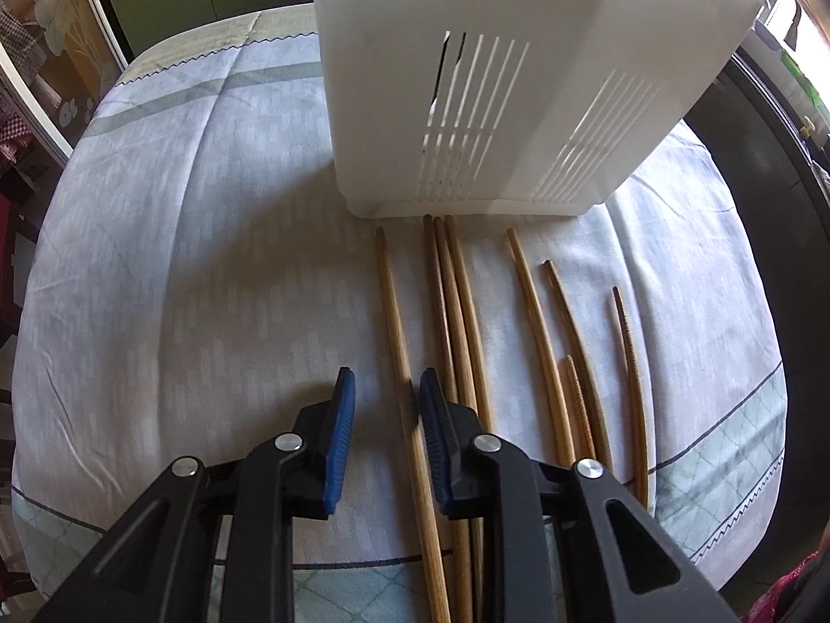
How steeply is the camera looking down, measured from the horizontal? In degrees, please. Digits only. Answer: 72
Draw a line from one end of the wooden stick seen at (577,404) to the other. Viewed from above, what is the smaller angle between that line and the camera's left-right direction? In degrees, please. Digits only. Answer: 75
